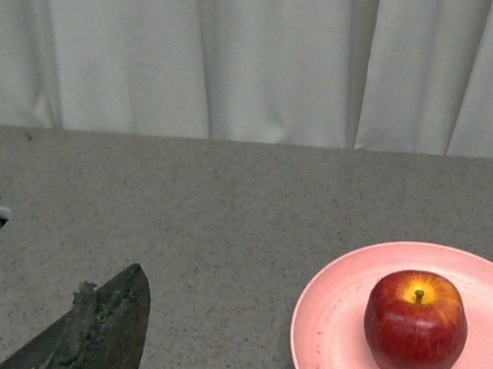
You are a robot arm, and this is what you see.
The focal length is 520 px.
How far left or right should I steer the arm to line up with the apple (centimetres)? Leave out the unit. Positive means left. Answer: -6.2
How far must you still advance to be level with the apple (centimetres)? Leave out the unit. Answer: 18.8
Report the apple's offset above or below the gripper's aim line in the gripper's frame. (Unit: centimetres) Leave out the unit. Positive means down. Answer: 19.6
